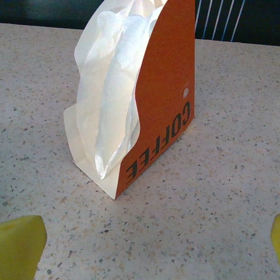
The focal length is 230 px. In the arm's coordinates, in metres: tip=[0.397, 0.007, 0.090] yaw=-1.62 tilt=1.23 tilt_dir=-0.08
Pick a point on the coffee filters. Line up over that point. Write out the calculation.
Coffee filters: at (109, 87)
Spot straight below the gripper: (146, 278)
Offset right in the image ~ -0.031 m
Offset up in the image ~ 0.088 m
Image right, in the arm's axes = (cos(yaw), sin(yaw)) = (cos(-1.62), sin(-1.62)) = (-0.049, -0.999)
Image up, in the arm's axes = (-sin(yaw), cos(yaw)) = (0.999, -0.049)
Move = offset right * image right + offset up * image up = -0.031 * (-0.049, -0.999) + 0.088 * (0.999, -0.049) = (0.089, 0.027) m
Target = tip + move = (0.397, 0.007) + (0.089, 0.027) = (0.486, 0.034) m
Length of the move = sqrt(0.089**2 + 0.027**2) = 0.093 m
Lined up before the move (within 0.02 m)? 0.093 >= 0.02, so no
